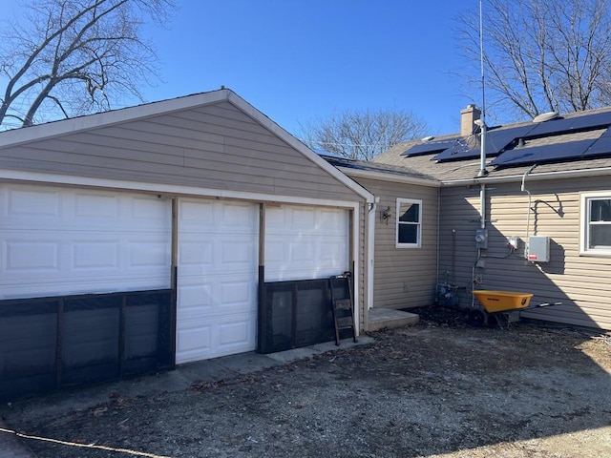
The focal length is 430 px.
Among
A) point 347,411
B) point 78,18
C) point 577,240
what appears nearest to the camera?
point 347,411

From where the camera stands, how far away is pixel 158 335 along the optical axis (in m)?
5.26

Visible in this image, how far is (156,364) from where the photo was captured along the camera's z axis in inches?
207

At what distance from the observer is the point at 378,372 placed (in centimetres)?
578

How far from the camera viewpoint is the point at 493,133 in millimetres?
11844

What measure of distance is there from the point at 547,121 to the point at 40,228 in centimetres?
1153

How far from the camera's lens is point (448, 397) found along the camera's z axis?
4.89 meters

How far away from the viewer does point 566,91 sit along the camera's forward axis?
19516mm

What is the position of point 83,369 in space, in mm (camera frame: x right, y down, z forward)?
(-2450, 1554, 4711)

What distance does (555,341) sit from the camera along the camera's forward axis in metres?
7.70

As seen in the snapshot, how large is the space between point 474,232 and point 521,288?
1.60 m

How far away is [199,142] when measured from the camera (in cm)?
562

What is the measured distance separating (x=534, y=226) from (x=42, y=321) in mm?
8929

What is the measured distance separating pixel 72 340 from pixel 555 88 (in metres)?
22.2

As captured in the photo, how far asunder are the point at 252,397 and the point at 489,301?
18.8 ft

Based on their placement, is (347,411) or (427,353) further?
(427,353)

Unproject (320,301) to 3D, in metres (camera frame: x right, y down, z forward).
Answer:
(0.24, 1.19, 7.04)

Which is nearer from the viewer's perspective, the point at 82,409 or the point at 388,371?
the point at 82,409

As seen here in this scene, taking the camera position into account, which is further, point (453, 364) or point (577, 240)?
point (577, 240)

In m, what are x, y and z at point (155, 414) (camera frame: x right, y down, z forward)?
(-1.48, 1.83, 4.20)

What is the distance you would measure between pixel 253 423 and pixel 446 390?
241 centimetres

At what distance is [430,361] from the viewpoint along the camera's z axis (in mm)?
6336

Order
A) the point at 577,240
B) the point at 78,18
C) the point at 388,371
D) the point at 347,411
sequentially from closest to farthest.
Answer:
the point at 347,411 < the point at 388,371 < the point at 577,240 < the point at 78,18
